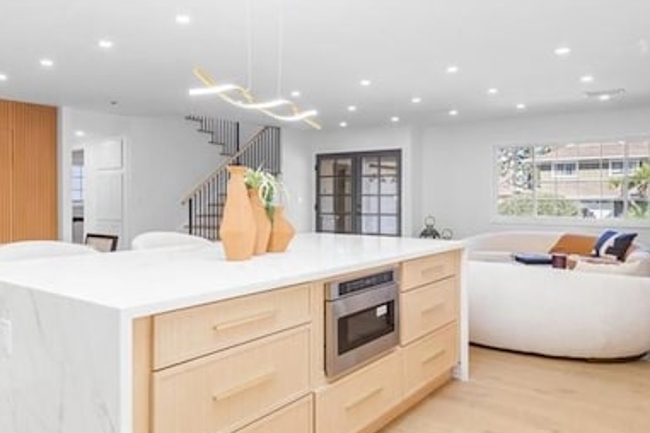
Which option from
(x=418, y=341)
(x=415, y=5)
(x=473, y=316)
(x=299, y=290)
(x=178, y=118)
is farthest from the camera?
(x=178, y=118)

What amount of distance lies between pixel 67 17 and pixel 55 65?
4.86 ft

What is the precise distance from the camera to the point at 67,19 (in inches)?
144

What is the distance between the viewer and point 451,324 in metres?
3.27

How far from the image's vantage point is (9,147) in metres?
6.77

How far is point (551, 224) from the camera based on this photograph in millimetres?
7943

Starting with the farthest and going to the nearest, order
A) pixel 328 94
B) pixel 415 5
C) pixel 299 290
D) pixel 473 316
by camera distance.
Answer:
1. pixel 328 94
2. pixel 473 316
3. pixel 415 5
4. pixel 299 290

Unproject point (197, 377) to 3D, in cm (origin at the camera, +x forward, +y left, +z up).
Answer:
(160, 38, -48)

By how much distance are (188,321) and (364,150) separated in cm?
828

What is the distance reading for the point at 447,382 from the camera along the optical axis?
3.36 meters

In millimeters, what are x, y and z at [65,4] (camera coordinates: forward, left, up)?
(3367, 1610, 1318)

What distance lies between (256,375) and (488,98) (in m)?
5.66

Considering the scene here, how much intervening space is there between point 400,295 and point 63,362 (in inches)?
62.8

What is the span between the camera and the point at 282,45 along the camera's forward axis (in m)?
4.30

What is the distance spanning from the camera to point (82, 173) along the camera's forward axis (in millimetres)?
10132

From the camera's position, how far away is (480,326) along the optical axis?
412 centimetres

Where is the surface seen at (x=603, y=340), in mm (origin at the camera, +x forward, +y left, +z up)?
(3693, -1907, -849)

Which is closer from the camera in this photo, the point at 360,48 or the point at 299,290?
the point at 299,290

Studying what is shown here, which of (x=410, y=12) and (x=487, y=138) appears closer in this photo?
(x=410, y=12)

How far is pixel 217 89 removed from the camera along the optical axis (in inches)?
113

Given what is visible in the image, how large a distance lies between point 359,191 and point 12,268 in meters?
7.94

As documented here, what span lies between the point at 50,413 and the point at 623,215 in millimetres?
7705
